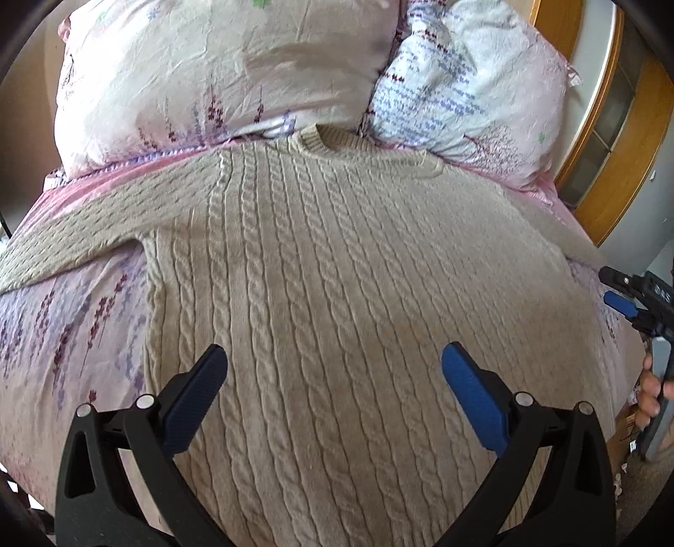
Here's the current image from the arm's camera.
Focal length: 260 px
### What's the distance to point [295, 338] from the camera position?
5.9 inches

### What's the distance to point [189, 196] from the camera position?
8.6 inches

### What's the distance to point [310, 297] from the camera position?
6.8 inches

